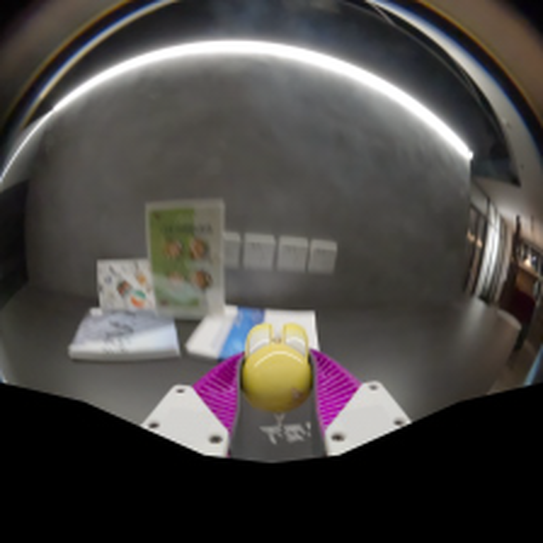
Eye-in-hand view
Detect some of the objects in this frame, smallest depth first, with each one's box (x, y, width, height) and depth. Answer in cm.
- white book: [68, 308, 111, 53]; 37.9 cm
- blue and white booklet: [187, 305, 133, 56]; 48.3 cm
- white patterned card: [97, 259, 58, 51]; 53.1 cm
- white wall socket: [223, 233, 19, 36]; 59.9 cm
- white wall socket: [242, 233, 34, 36]; 62.3 cm
- white wall socket: [276, 235, 32, 37]; 64.4 cm
- white wall socket: [308, 240, 29, 34]; 66.2 cm

